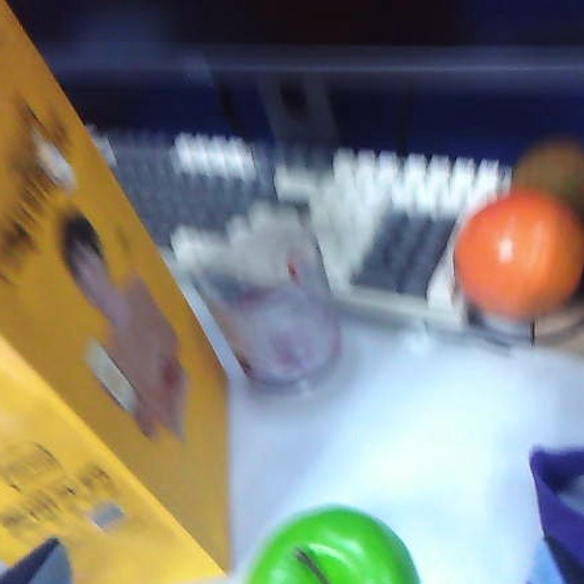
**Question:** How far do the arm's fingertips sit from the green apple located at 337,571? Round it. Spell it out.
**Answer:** Seventeen centimetres

